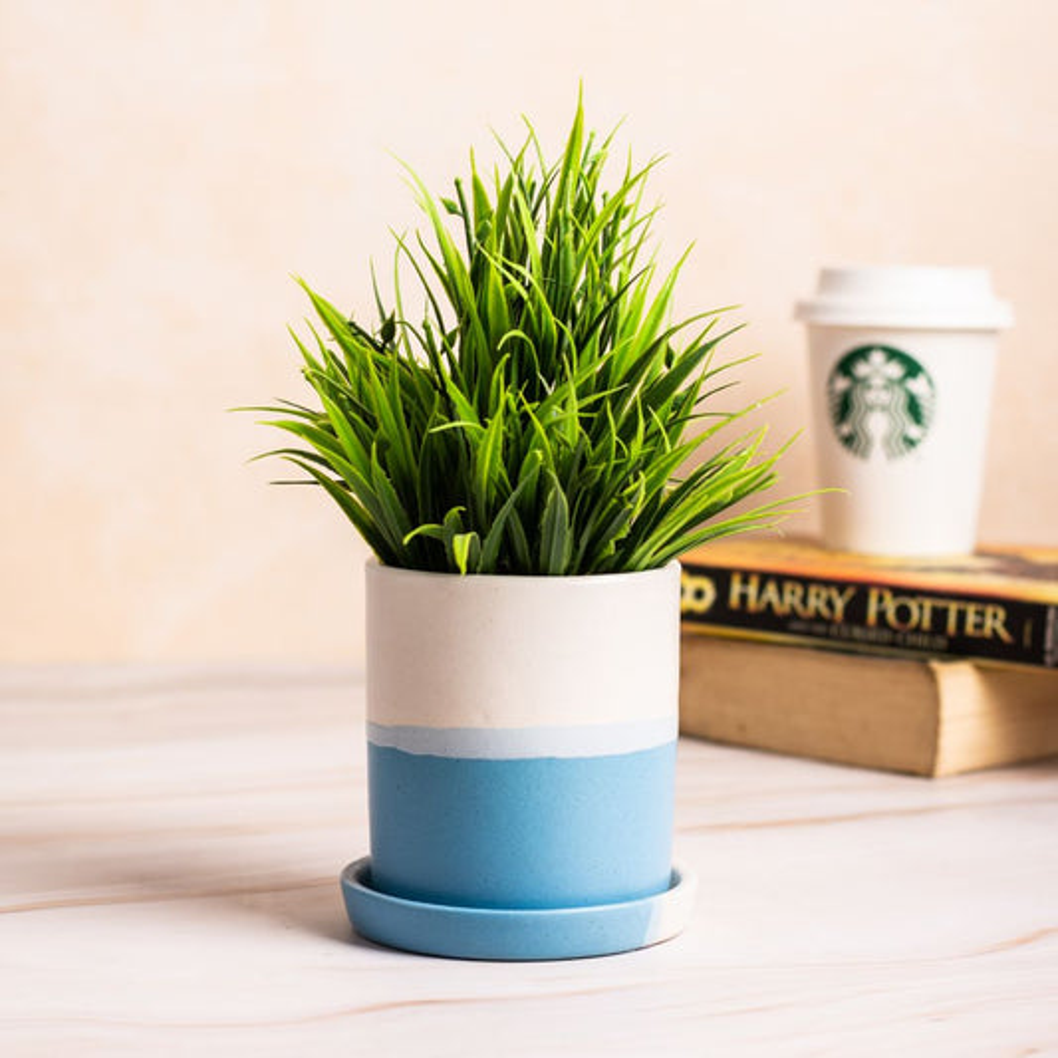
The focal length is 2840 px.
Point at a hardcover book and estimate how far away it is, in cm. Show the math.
Position in the image: (866, 705)
Endpoints: (683, 689), (1057, 725)
Size in pixels = √((1057 - 683)² + (725 - 689)²) = 376 px
True size ≈ 16.2 cm
Distance from the camera = focal length · true size / size in pixels = 2840 · 16.2 / 376 = 122.4 cm
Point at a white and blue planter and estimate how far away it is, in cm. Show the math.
Position in the image: (521, 765)
Endpoints: (513, 955), (529, 578)
Size in pixels = √((529 - 513)² + (955 - 578)²) = 377 px
True size ≈ 11.6 cm
Distance from the camera = focal length · true size / size in pixels = 2840 · 11.6 / 377 = 87.4 cm
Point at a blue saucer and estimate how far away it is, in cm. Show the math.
Position in the image: (513, 924)
Endpoints: (350, 920), (683, 924)
Size in pixels = √((683 - 350)² + (924 - 920)²) = 333 px
True size ≈ 10.3 cm
Distance from the camera = focal length · true size / size in pixels = 2840 · 10.3 / 333 = 87.8 cm
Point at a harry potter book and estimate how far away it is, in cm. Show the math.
Position in the image: (876, 598)
Endpoints: (685, 586), (1055, 614)
Size in pixels = √((1055 - 685)² + (614 - 586)²) = 371 px
True size ≈ 16.2 cm
Distance from the camera = focal length · true size / size in pixels = 2840 · 16.2 / 371 = 124.0 cm
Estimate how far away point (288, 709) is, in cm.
130.0
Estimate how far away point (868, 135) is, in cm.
152.1
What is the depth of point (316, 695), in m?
1.341
